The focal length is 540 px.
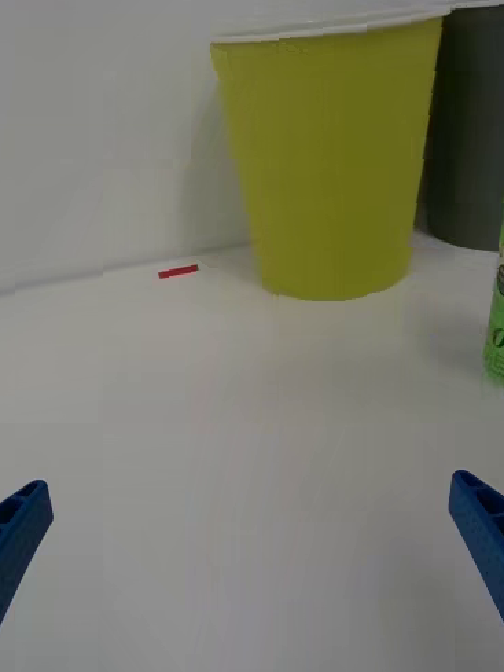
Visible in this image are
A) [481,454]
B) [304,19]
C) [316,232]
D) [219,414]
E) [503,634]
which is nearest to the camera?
[503,634]

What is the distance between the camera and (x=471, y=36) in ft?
1.526

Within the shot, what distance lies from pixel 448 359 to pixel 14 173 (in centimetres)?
46.7

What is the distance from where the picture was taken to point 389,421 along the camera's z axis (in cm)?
36.2

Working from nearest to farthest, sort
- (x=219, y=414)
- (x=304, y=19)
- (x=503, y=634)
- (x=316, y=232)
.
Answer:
(x=503, y=634) → (x=219, y=414) → (x=316, y=232) → (x=304, y=19)

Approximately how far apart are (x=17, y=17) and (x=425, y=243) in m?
0.468

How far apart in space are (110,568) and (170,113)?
458mm

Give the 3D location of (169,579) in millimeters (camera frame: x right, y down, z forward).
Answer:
(-42, 125, 275)

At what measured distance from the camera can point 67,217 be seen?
600 millimetres

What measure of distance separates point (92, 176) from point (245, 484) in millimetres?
403

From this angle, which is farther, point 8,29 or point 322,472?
point 8,29

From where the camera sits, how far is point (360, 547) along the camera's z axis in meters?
0.277

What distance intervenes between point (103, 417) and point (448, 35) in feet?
1.463

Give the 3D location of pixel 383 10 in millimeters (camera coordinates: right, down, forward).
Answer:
(140, -346, 569)

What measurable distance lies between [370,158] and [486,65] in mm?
150

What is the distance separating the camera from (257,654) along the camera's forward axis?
23.3 centimetres

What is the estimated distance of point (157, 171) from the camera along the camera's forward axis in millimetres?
598

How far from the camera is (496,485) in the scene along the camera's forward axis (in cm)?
30.1

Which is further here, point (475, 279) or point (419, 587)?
point (475, 279)

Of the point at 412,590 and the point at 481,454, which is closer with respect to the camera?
the point at 412,590

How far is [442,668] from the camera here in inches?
8.56

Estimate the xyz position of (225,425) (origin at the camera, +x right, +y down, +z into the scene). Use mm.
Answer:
(-18, 63, 381)

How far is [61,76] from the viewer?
52.9 centimetres
